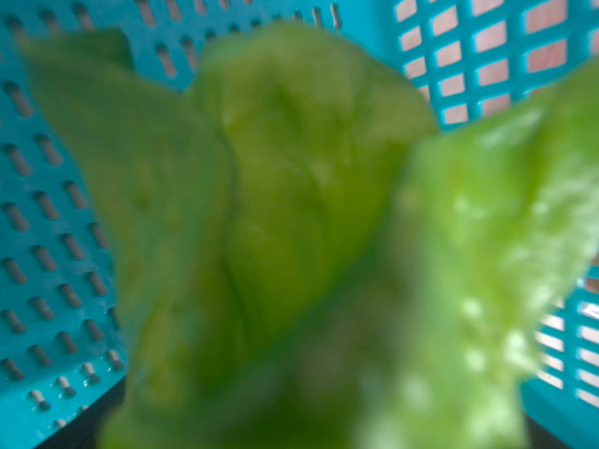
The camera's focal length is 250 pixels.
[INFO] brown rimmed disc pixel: No brown rimmed disc in view.
